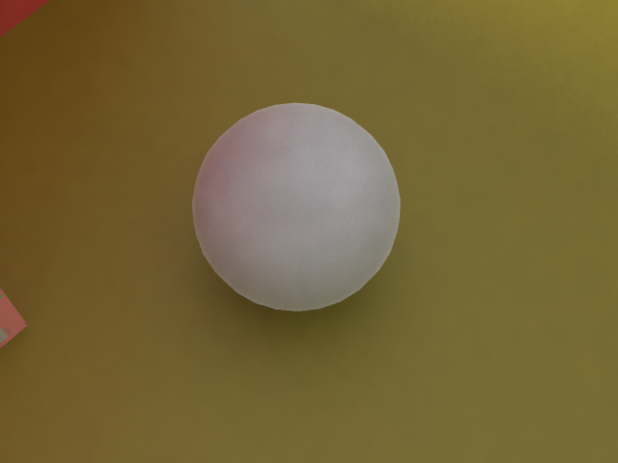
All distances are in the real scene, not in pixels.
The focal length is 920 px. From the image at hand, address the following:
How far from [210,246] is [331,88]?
0.356 ft

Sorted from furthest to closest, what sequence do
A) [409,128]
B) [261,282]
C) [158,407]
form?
[409,128] > [158,407] > [261,282]

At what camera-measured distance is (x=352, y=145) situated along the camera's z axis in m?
0.279

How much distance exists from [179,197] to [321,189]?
9.0 cm

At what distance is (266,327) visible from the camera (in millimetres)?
319

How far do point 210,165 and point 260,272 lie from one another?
38 mm

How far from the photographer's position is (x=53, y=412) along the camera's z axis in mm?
305

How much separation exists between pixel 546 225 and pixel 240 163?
12.7 cm

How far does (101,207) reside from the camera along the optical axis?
340 millimetres

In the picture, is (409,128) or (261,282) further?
(409,128)

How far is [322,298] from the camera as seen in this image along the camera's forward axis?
11.26 inches

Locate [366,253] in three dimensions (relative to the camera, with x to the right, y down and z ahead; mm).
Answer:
(18, 7, 280)

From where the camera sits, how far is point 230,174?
0.905 feet

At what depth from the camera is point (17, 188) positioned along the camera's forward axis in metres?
0.343

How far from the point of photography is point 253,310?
1.056 ft

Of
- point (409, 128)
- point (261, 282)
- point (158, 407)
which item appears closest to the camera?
point (261, 282)

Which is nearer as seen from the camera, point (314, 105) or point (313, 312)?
point (314, 105)

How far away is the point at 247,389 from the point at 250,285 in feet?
0.148

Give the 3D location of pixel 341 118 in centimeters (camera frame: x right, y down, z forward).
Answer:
(1.0, -3.6, 28.8)

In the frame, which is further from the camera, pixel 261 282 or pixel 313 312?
pixel 313 312

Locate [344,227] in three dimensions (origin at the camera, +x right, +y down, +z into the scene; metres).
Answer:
(0.010, -0.001, 0.272)

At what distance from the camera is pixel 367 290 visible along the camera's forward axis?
32.6cm
